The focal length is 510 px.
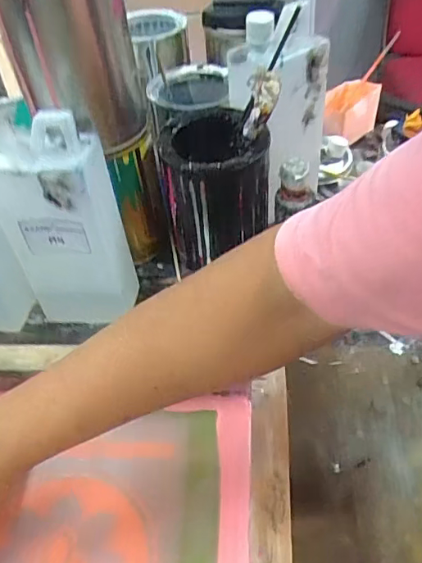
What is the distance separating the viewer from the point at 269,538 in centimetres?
34.4

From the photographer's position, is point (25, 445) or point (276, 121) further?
point (276, 121)

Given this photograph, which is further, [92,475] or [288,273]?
[92,475]

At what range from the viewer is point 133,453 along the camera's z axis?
42.7 cm

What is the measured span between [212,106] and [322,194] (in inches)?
8.30

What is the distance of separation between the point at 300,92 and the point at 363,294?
337mm

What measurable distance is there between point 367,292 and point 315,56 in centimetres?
35.3

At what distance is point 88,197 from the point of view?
44.1cm

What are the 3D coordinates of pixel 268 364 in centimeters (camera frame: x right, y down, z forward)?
(3.9, 5.6, 34.2)

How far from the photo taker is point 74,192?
0.438 metres

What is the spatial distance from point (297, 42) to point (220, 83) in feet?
0.500

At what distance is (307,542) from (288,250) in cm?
35.2

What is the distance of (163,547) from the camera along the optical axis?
0.365 metres

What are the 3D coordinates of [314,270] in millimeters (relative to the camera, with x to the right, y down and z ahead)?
(58, -6, 286)

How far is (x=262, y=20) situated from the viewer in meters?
0.503

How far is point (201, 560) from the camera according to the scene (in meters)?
0.361

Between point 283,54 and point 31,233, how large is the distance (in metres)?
0.292

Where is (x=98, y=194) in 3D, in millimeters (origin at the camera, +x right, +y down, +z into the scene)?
(-100, -77, 467)

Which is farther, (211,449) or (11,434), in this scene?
(211,449)

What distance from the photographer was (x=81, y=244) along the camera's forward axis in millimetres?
479

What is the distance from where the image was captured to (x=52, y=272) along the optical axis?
1.681ft

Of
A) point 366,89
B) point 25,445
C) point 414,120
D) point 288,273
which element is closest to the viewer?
point 288,273

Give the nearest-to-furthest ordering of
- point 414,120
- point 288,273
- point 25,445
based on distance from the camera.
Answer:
point 288,273 < point 25,445 < point 414,120
